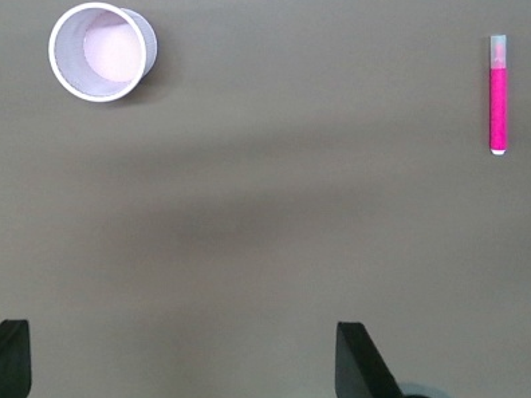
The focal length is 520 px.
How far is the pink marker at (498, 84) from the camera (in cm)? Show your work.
True size ≈ 13.1 cm
Endpoints: (498, 35), (498, 154)
Size in pixels = 154 - 35 = 119 px
Depth = focal length · true size / size in pixels = 520 · 13.1 / 119 = 57.2 cm
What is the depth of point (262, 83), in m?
0.57
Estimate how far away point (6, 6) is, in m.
0.56
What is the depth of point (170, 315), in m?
0.64
